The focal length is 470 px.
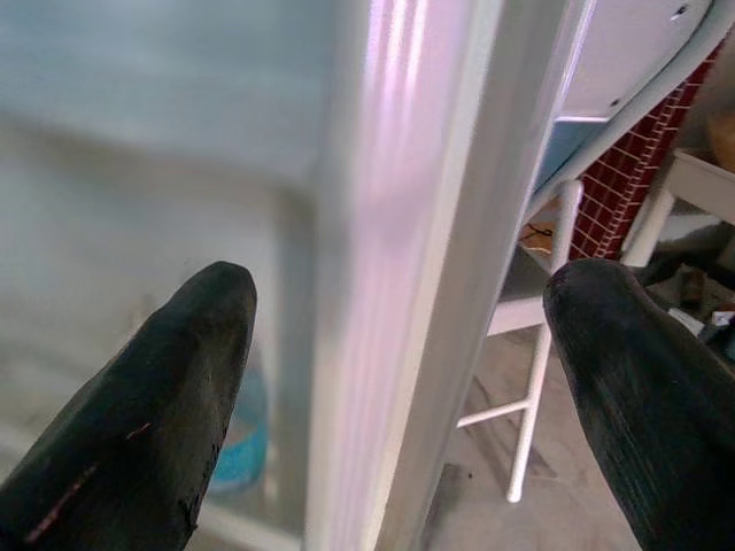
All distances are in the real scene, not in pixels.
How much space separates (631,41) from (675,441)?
0.391m

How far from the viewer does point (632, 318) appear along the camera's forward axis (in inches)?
2.96

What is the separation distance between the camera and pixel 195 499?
7.1 cm

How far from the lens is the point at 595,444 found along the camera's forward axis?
80 mm

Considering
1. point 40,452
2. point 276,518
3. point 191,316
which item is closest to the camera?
point 40,452

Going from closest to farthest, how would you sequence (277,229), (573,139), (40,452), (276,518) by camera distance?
(40,452), (277,229), (276,518), (573,139)

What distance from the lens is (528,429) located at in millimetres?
736

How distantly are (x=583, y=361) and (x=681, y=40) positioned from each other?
0.421 metres

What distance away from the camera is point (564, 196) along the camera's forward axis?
568mm

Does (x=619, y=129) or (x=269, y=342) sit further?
(x=619, y=129)

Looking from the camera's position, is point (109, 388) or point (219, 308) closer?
point (109, 388)

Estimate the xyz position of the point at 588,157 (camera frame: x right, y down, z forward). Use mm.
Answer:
(248, -127, 523)

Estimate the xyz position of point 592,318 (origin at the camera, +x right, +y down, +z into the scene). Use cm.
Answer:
(3.9, 0.8, 8.1)

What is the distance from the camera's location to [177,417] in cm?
6.5

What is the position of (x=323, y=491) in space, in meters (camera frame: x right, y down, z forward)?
(-0.021, 0.105, 0.221)

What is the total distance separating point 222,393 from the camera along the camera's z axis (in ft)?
0.262

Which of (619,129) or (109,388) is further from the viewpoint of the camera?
(619,129)

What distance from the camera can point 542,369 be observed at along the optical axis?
0.688 metres

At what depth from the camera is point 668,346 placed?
68mm

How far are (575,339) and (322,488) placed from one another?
173 millimetres

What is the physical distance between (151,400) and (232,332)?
0.025 meters

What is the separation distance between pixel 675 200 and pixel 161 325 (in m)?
1.237

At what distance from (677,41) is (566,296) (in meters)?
0.406
